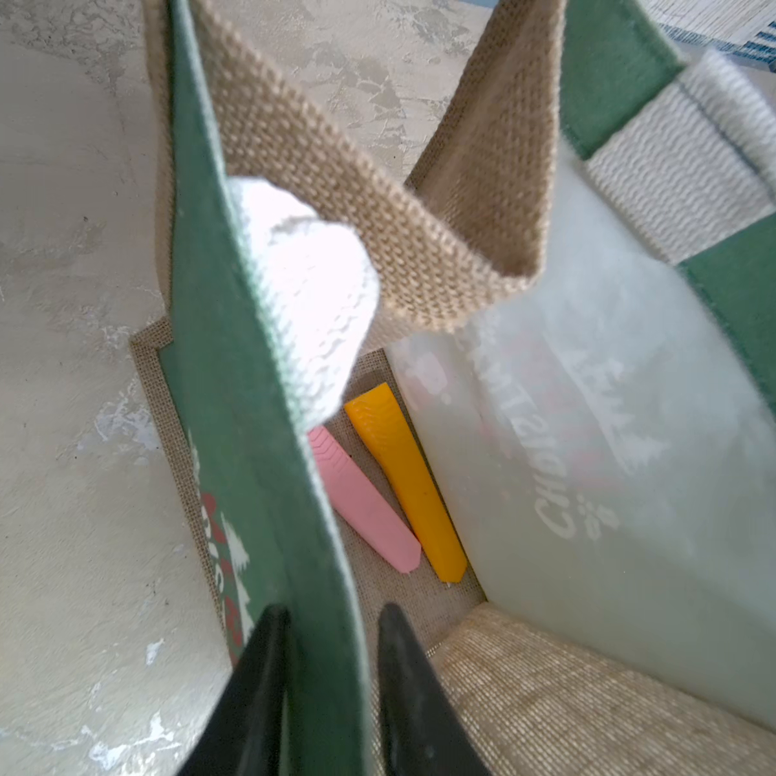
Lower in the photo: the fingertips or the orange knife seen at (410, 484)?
The fingertips
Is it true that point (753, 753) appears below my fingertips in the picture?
Yes
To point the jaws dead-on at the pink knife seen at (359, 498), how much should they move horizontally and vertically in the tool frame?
Right: 16 millimetres, then down: 108 millimetres
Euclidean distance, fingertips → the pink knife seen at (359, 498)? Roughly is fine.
Approximately 192 millimetres
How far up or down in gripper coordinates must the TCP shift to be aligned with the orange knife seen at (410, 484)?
Down: 115 millimetres
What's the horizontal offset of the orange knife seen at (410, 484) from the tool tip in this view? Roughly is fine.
Right: 53 millimetres
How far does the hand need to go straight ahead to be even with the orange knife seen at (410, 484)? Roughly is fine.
Approximately 180 millimetres
